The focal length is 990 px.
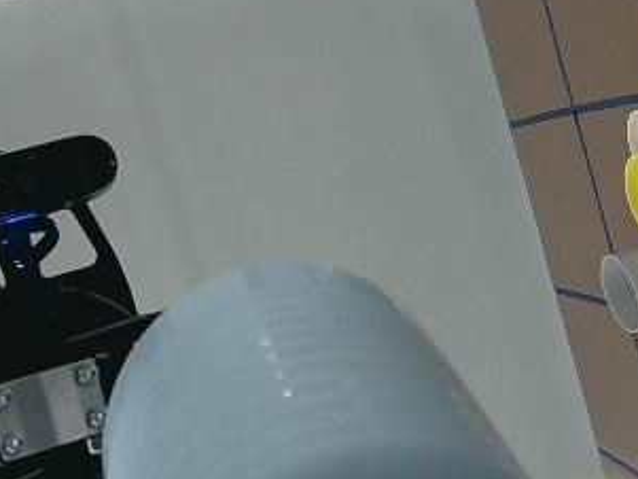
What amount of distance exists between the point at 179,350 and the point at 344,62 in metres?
2.258

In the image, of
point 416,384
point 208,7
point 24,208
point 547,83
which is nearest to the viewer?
point 416,384

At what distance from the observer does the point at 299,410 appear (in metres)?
0.131

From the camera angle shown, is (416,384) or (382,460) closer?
(382,460)

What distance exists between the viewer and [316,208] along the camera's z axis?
94.77 inches

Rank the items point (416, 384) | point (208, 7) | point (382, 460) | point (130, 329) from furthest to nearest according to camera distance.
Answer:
point (208, 7) > point (130, 329) > point (416, 384) > point (382, 460)

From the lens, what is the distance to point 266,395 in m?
0.138

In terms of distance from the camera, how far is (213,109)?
93.10 inches

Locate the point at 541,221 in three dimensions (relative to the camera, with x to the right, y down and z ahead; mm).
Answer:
(302, -25, 1360)

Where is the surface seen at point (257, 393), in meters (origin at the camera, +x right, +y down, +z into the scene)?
(-0.009, 0.022, 0.139)

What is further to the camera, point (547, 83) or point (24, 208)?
point (547, 83)

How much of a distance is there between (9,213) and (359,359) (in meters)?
0.216

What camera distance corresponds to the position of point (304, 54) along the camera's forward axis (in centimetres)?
237.0

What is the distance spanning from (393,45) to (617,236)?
1.349m

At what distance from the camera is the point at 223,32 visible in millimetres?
2349

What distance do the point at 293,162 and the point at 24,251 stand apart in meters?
2.075

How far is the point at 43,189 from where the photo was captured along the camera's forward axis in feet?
1.106

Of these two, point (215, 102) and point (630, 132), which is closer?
point (630, 132)

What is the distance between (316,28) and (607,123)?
1.389 meters

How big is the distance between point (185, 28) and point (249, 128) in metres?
0.280

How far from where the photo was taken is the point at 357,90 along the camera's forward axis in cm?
238.8

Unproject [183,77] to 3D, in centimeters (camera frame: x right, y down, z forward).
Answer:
(-32.5, -38.9, 235.2)

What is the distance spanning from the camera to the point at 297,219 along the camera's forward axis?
240.6 cm
